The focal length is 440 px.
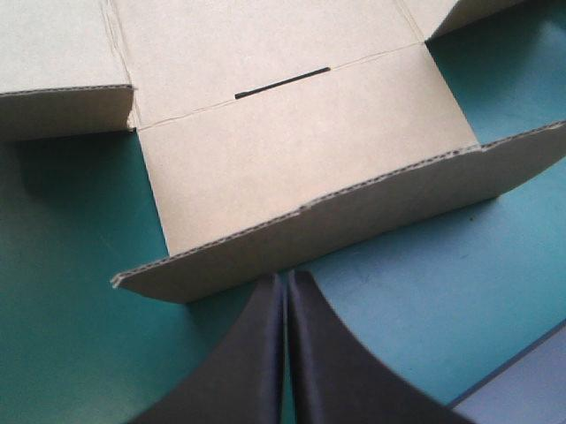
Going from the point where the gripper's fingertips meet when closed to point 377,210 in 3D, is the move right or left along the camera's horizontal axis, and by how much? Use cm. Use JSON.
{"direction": "right", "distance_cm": 3.8}

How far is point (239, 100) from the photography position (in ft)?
0.846

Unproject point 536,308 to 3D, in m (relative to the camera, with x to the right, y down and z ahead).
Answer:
(0.124, 0.057, 0.213)

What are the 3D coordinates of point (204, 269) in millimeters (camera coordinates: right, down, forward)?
(-28, 30, 165)

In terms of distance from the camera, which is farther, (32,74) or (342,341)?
(32,74)

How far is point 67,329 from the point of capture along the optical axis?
8.44 inches

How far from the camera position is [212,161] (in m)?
0.244

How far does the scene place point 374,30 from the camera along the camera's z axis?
0.894 ft

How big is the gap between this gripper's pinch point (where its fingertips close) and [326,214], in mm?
44

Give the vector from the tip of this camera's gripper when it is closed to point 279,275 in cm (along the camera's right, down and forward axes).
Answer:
(-0.1, 1.1, 9.9)

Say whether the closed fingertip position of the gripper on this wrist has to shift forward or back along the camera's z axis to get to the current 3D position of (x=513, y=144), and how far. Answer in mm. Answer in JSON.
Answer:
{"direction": "forward", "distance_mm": 29}

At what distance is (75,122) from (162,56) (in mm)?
68

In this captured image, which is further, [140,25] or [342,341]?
[140,25]

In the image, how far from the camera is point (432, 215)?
0.223 metres

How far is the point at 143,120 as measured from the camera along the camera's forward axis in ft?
0.834

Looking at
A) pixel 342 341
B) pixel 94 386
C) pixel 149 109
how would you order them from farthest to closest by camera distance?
pixel 149 109
pixel 94 386
pixel 342 341

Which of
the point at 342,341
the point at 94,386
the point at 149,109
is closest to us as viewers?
the point at 342,341

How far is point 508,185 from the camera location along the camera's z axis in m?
0.211

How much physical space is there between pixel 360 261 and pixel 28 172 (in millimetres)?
187

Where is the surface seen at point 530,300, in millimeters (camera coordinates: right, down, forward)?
(122, 54, 215)

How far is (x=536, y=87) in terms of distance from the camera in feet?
0.839

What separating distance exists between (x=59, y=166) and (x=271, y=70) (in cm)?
13.3

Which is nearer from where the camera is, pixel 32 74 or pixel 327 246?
pixel 327 246

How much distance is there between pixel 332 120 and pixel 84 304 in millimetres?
163

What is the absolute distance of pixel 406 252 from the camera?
224 millimetres

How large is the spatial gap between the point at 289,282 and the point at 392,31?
214 millimetres

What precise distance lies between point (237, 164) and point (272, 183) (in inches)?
0.90
